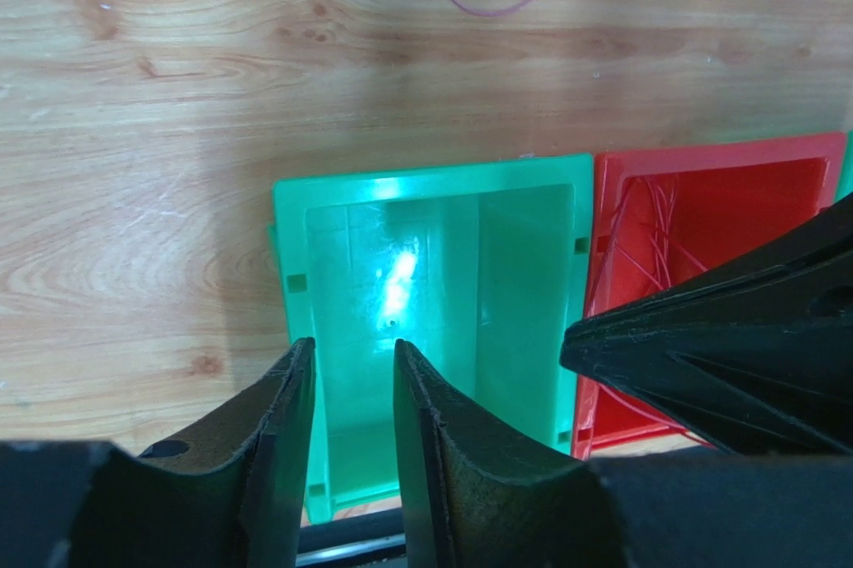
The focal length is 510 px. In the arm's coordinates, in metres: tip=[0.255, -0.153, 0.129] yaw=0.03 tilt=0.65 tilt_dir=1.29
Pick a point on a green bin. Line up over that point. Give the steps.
Green bin: pixel (431, 255)
Going straight down, the gripper lands at: (302, 267)
Offset right in the image ≈ 0.068 m
Offset up in the image ≈ 0.004 m
Image right, in the arm's axes = (cos(yaw), sin(yaw)) = (cos(0.03), sin(0.03)) = (1.000, 0.030)
Image up, in the arm's axes = (-sin(yaw), cos(yaw)) = (-0.030, 1.000)
Move = offset right × image right + offset up × image up = 0.068 × (1.000, 0.030) + 0.004 × (-0.030, 1.000) = (0.068, 0.006) m
Goal = tip + move = (0.255, -0.153) + (0.068, 0.006) = (0.323, -0.147) m
Length of the move = √(0.068² + 0.006²) = 0.068 m
Already lined up (within 0.02 m)? 0.068 ≥ 0.02, so no
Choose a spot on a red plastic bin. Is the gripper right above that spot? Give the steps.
Red plastic bin: pixel (694, 203)
Going straight down, the gripper lands at: (302, 267)
Offset right in the image ≈ 0.214 m
Offset up in the image ≈ 0.033 m
Image right, in the arm's axes = (cos(yaw), sin(yaw)) = (cos(0.03), sin(0.03)) = (1.000, 0.030)
Image up, in the arm's axes = (-sin(yaw), cos(yaw)) = (-0.030, 1.000)
Move = offset right × image right + offset up × image up = 0.214 × (1.000, 0.030) + 0.033 × (-0.030, 1.000) = (0.213, 0.039) m
Goal = tip + move = (0.255, -0.153) + (0.213, 0.039) = (0.468, -0.114) m
Length of the move = √(0.213² + 0.039²) = 0.217 m
Lined up (within 0.02 m)? 0.217 ≥ 0.02, so no
